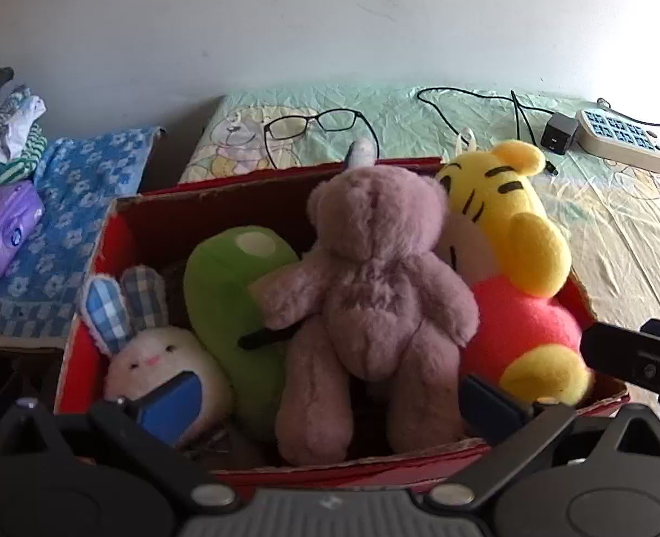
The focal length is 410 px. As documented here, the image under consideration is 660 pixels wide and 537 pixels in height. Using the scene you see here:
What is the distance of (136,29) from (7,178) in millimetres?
322

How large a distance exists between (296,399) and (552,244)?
14.9 cm

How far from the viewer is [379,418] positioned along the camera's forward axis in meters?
0.201

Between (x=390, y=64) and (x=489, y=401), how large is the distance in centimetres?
62.7

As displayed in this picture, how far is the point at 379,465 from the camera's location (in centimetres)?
15.0

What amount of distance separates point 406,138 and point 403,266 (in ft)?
1.264

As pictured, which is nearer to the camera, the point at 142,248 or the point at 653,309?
the point at 142,248

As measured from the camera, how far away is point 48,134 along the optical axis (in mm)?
674

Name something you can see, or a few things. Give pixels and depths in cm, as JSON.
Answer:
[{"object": "yellow tiger", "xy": [502, 220], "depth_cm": 19.9}, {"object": "white rabbit", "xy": [158, 357], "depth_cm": 20.5}, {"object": "green plush", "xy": [234, 286], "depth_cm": 21.4}, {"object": "mauve bear", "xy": [377, 286], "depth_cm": 18.5}]

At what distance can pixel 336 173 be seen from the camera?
266 mm

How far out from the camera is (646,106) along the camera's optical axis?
59.8cm

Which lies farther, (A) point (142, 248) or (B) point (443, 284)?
(A) point (142, 248)

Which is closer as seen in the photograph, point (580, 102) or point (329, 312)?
point (329, 312)

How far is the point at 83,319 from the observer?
20.0 centimetres

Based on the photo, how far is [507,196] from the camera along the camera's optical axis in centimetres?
20.2

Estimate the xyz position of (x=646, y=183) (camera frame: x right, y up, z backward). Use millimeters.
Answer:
(471, 130, -461)

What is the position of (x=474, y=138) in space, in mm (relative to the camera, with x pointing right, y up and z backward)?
(200, 181, -521)

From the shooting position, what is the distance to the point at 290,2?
0.528 m
